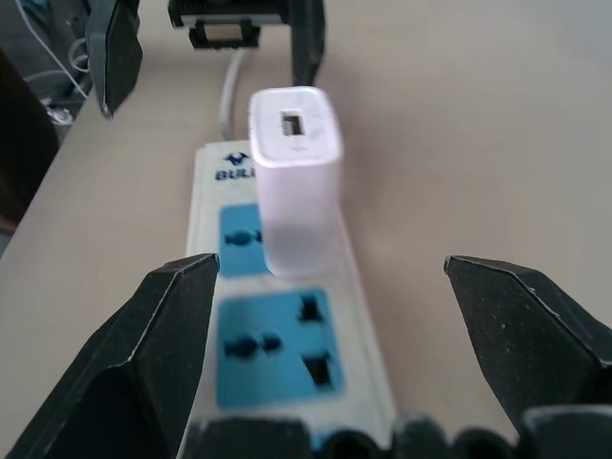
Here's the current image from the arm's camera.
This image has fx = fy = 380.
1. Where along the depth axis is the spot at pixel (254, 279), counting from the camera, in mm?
137 millimeters
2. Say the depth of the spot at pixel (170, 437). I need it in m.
0.064 meters
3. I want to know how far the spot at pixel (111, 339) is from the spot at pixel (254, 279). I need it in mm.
78 millimeters
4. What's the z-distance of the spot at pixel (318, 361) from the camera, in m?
0.118 meters
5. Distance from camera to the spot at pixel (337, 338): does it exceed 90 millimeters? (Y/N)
Y
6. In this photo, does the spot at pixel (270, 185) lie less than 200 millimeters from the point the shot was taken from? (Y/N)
Y
